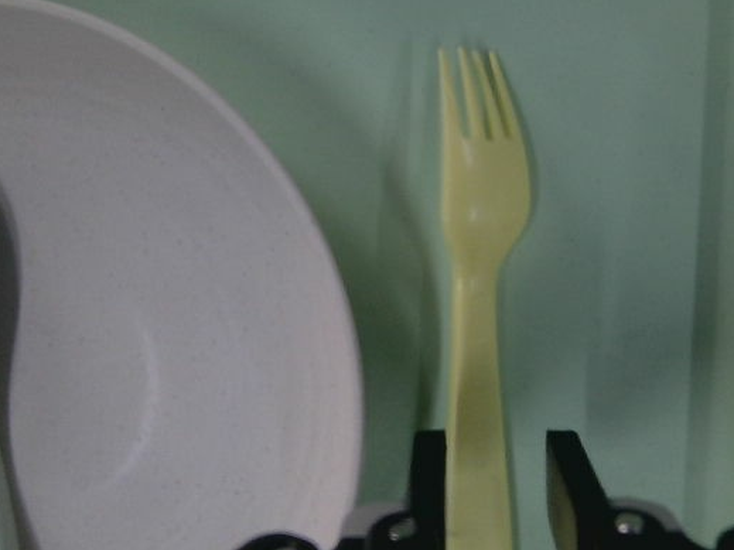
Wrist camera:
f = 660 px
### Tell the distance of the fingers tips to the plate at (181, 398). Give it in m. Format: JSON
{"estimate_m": 0.086}

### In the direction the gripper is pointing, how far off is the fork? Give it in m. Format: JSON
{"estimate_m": 0.015}

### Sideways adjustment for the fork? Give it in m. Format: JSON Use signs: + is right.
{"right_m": -0.002}

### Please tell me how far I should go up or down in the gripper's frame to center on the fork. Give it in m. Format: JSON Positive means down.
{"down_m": -0.066}

